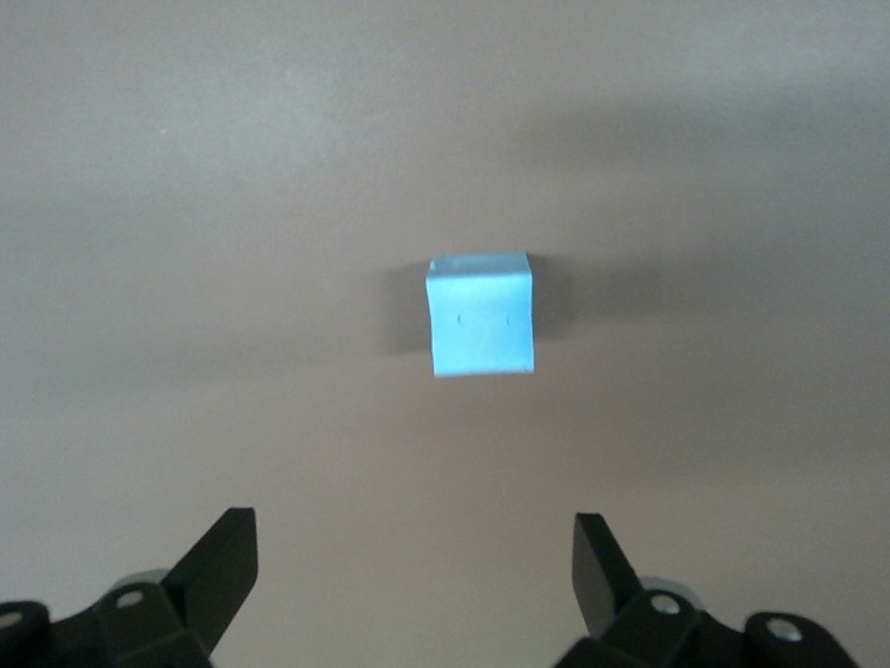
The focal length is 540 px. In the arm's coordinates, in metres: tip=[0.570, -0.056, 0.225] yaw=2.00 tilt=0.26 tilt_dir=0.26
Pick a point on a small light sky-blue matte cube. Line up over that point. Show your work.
Small light sky-blue matte cube: pixel (480, 292)
Spot straight below the gripper: (443, 352)
Gap right in the picture ~ 0.022 m
Gap up in the picture ~ 0.036 m
Picture right, in the arm's axes = (cos(yaw), sin(yaw)) = (cos(2.00), sin(2.00)) = (-0.416, 0.909)
Picture up, in the arm's axes = (-sin(yaw), cos(yaw)) = (-0.909, -0.416)
Move = gap right * picture right + gap up * picture up = 0.022 * (-0.416, 0.909) + 0.036 * (-0.909, -0.416) = (-0.042, 0.005) m
Target = tip + move = (0.570, -0.056) + (-0.042, 0.005) = (0.528, -0.051) m
Distance to move = sqrt((-0.042)**2 + 0.005**2) = 0.042 m
Lined up to begin with (within 0.02 m)? 0.042 >= 0.02, so no
